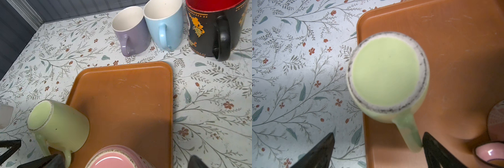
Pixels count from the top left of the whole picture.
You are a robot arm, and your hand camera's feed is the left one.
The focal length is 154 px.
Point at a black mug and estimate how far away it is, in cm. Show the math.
Location: (214, 15)
Endpoints: (186, 6), (243, 22)
Span in pixels = sqrt((243 - 186)**2 + (22 - 6)**2) = 59 px
True span ~ 10.4 cm
Depth = focal length * true span / span in pixels = 154 * 10.4 / 59 = 27.1 cm
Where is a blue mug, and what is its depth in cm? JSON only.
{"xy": [165, 20], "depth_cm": 30.4}
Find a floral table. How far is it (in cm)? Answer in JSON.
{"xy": [248, 108], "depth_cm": 26.1}
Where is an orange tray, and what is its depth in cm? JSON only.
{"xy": [129, 88], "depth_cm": 36.7}
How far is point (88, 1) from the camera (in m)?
0.644
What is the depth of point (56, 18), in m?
0.778
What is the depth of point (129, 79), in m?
0.381
